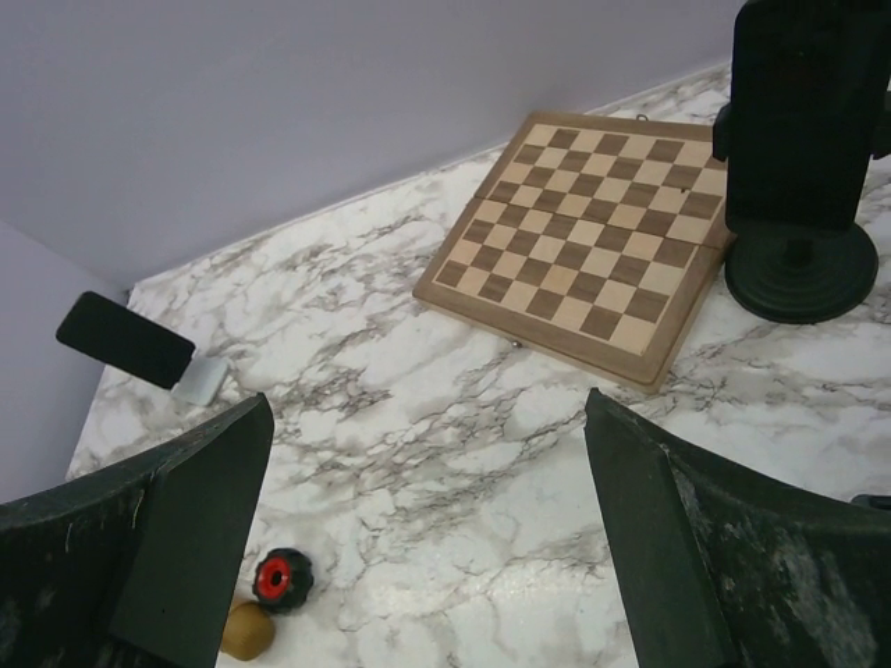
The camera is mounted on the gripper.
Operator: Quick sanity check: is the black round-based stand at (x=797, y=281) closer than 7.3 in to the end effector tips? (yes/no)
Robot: No
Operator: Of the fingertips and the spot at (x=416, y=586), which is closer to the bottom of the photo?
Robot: The spot at (x=416, y=586)
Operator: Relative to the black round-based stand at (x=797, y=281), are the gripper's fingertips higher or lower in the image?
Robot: Lower
